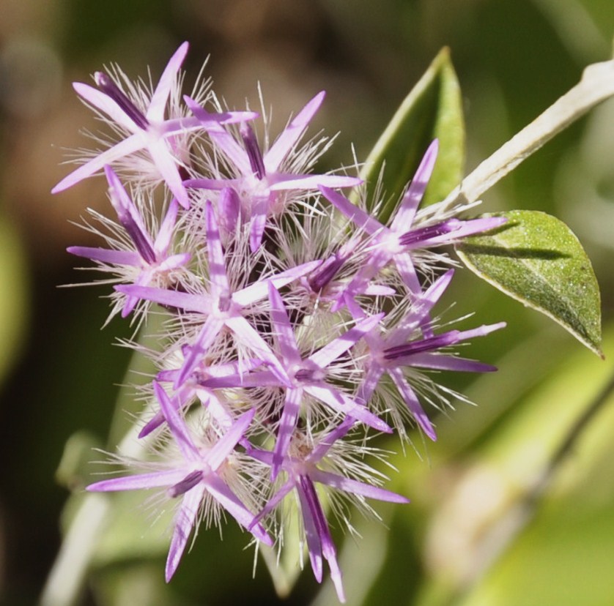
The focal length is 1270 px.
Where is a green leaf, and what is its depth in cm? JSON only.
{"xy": [417, 136], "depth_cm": 6.7}
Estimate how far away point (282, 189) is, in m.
0.057
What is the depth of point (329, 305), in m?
0.057
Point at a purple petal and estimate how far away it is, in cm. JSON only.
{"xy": [311, 529], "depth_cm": 5.7}
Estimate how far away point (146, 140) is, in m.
0.058
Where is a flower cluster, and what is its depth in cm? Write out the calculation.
Pixel: (264, 311)
Edges: (172, 56), (344, 596)
Size in the image = √((344 - 172)² + (596 - 56)²) = 567 px
True size ≈ 2.5 cm
Depth = focal length × true size / size in the image = 1270 × 2.5 / 567 = 5.6 cm
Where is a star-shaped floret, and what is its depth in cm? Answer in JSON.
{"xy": [143, 126], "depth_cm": 5.8}
